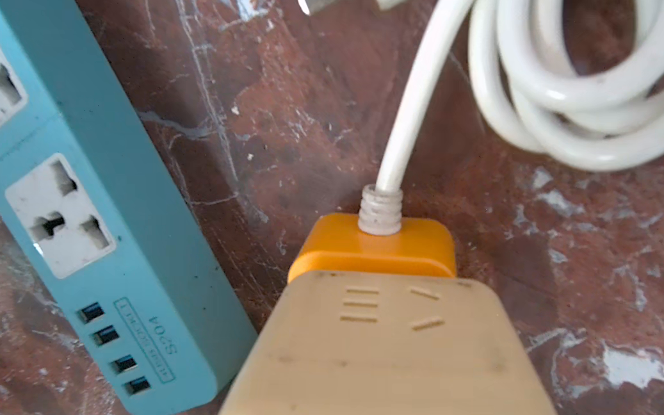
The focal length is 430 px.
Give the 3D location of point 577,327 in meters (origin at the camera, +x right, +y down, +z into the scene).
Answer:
(0.086, 0.039, 0.139)

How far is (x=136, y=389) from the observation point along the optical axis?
0.18 meters

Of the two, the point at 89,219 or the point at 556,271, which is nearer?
the point at 556,271

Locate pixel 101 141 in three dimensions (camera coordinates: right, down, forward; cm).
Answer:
(-7.6, -2.0, 15.7)

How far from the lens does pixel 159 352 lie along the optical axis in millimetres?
162

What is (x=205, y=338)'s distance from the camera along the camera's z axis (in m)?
0.16

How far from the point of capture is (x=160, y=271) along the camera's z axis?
0.16 m

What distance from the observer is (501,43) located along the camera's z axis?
0.351 feet

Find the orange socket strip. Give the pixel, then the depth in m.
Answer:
(374, 249), 0.116 m

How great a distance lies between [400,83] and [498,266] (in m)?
0.07

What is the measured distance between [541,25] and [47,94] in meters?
0.15

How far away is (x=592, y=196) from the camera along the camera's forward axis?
128 mm

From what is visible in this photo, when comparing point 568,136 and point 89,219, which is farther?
point 89,219

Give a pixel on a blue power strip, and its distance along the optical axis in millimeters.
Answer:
(42, 166), 157 millimeters

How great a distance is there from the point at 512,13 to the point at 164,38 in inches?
4.65

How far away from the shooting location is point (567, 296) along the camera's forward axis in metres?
0.14

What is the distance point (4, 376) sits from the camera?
0.25 meters

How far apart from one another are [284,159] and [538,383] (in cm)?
11.5

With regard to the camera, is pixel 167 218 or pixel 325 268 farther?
pixel 167 218

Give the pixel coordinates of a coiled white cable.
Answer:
[607, 65]
